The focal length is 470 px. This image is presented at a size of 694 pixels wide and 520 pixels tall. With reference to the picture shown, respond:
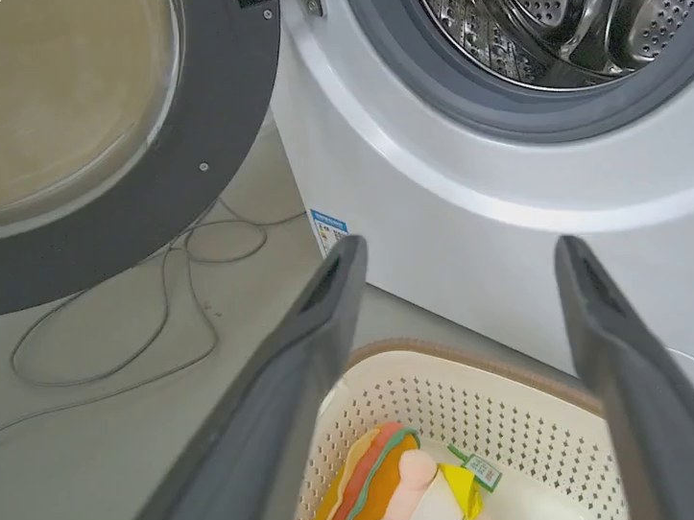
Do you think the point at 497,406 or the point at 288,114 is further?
the point at 288,114

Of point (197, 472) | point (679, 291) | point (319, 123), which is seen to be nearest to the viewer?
point (197, 472)

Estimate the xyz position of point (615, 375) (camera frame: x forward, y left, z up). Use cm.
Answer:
(7.0, -4.3, -1.9)

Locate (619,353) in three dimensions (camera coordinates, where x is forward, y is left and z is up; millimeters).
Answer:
(71, -44, -16)

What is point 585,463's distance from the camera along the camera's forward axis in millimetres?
403

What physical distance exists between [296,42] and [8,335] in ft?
2.244

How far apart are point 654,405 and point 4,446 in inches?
31.81

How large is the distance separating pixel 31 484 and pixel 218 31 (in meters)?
0.561

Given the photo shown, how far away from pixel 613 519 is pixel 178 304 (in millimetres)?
674

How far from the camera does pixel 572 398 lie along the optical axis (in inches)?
14.67

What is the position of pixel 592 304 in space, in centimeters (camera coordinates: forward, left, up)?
(8.0, -4.5, -0.9)

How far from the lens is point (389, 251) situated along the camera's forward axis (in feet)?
1.990

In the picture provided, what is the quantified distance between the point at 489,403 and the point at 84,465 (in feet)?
1.602

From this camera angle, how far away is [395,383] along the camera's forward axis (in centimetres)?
47.6

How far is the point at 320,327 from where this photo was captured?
8.8cm

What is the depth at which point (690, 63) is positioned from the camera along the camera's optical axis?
256 millimetres

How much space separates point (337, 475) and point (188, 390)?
0.981ft

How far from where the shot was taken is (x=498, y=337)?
0.564m

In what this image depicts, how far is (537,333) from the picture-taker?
0.508 metres

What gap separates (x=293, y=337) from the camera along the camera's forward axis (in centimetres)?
8.7

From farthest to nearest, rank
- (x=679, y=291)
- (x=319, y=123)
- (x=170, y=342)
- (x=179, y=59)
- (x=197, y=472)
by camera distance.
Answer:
(x=170, y=342) > (x=319, y=123) > (x=179, y=59) > (x=679, y=291) > (x=197, y=472)

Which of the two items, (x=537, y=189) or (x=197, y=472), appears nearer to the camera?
(x=197, y=472)

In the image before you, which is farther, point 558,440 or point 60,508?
point 60,508
